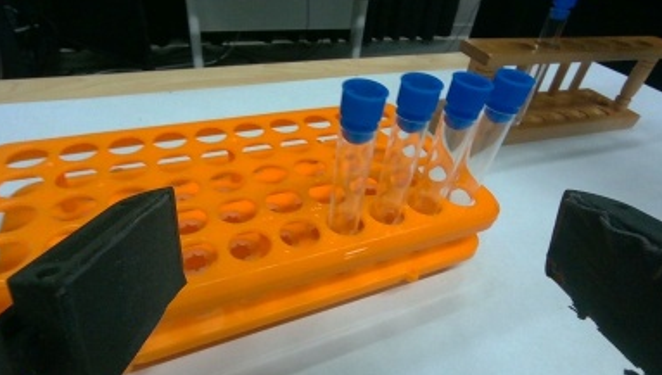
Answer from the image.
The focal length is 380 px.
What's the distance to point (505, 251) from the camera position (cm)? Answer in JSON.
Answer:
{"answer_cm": 24.0}
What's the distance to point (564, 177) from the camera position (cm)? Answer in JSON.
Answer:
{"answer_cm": 31.6}
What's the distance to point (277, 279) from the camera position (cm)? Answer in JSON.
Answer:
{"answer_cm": 15.4}
